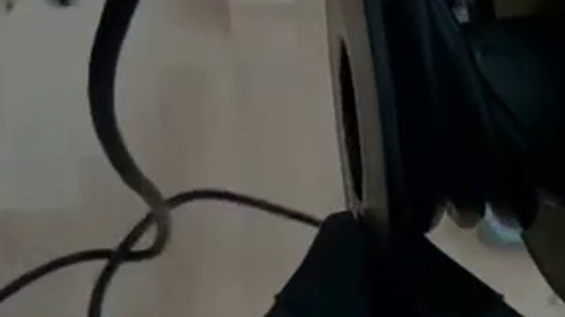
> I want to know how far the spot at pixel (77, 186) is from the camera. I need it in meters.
0.346 meters
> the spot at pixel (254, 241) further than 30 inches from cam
no
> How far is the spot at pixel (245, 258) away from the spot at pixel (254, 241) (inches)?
0.4 inches
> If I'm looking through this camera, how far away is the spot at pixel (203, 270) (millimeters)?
339 millimeters
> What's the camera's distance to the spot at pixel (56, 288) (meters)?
0.324 meters
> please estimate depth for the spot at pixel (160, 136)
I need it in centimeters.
36.6 centimeters
